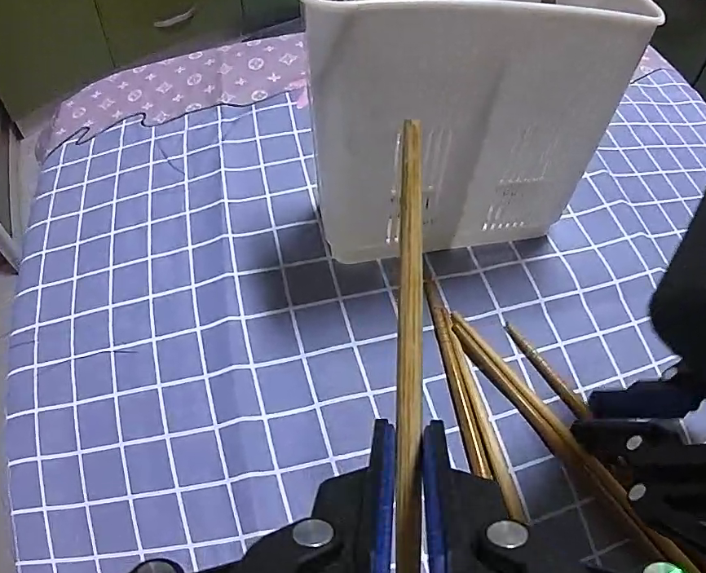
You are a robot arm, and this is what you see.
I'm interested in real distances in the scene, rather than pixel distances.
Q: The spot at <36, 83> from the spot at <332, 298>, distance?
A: Best guess: 1635mm.
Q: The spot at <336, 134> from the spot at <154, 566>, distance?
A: Best guess: 166mm.
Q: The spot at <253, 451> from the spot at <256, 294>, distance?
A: Best guess: 86mm.
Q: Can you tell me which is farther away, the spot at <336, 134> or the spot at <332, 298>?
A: The spot at <332, 298>, by depth.
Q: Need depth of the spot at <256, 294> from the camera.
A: It's roughly 270mm from the lens.
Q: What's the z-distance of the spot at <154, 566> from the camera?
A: The depth is 69mm.
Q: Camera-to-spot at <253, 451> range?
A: Roughly 226mm from the viewpoint.
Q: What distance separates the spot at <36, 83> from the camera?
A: Its depth is about 1321mm.
